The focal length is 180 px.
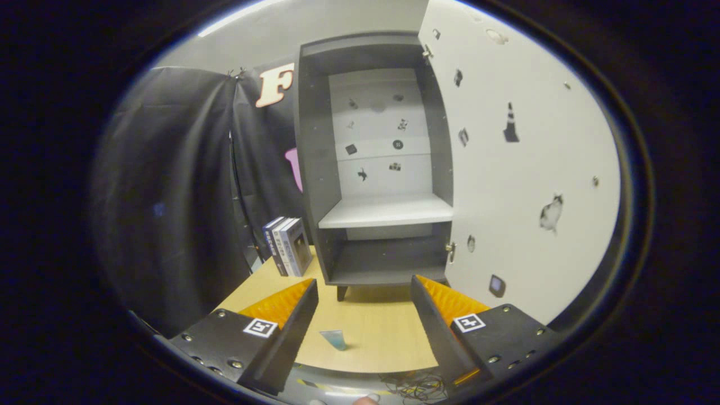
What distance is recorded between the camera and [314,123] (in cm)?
43.6

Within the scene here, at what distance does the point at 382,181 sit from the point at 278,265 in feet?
1.862

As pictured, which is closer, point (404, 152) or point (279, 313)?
point (279, 313)

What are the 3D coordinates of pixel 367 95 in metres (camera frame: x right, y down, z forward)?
(0.014, -0.504, 0.579)

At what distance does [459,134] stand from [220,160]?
1.040 m

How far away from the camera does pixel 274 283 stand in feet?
2.055

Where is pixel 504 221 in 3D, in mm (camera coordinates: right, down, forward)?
(187, 17, 192)

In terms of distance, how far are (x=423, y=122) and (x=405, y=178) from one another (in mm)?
259

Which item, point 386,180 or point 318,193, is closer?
point 318,193

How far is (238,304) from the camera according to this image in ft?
1.548

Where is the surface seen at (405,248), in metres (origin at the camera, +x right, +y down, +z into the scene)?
(0.143, 0.154, 0.618)

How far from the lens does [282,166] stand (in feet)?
2.672

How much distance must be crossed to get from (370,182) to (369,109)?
323 millimetres

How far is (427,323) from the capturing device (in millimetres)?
96

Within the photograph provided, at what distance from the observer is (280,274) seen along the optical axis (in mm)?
680

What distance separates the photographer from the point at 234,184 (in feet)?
2.632

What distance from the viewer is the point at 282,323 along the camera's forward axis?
7.5 cm

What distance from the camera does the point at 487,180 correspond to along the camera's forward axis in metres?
0.232

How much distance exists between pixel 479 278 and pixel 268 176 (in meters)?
0.942

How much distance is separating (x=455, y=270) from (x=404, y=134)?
0.538 m

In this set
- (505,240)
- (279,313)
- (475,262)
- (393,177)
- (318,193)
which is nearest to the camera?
(279,313)

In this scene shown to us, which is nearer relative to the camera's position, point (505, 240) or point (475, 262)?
point (505, 240)

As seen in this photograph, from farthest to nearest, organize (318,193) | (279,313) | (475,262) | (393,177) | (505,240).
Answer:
(393,177), (318,193), (475,262), (505,240), (279,313)
